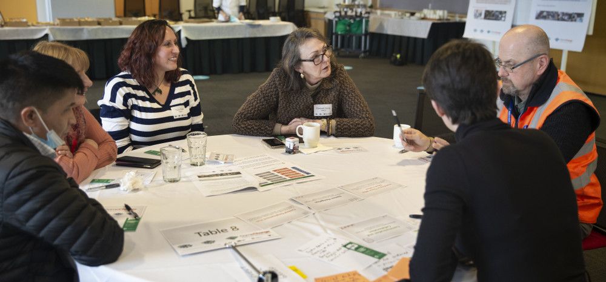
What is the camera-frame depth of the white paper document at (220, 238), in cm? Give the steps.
Edge pixels: (171, 246), (270, 229)
Actual size across the line of sight ≈ 28.2 cm
Apparent size = √((270 − 171)² + (246 − 229)²) = 100 px
Focal length ≈ 530 px
Depth = focal length × actual size / apparent size = 530 × 28.2 / 100 = 149.5 cm
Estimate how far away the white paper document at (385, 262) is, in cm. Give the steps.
Edge pixels: (361, 271), (413, 249)
Actual size across the line of sight ≈ 14.7 cm
Apparent size = √((413 − 361)² + (271 − 249)²) = 56 px
Depth = focal length × actual size / apparent size = 530 × 14.7 / 56 = 139.1 cm
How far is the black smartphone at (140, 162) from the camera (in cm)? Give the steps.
Edge pixels: (115, 159), (160, 164)
Actual size across the line of sight ≈ 17.7 cm
Apparent size = √((160 − 115)² + (164 − 159)²) = 45 px
Depth = focal length × actual size / apparent size = 530 × 17.7 / 45 = 208.5 cm
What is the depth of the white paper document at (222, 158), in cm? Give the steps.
Edge pixels: (206, 157), (234, 160)
Actual size across the line of sight ≈ 11.5 cm
Apparent size = √((234 − 206)² + (160 − 157)²) = 28 px
Depth = focal length × actual size / apparent size = 530 × 11.5 / 28 = 217.7 cm
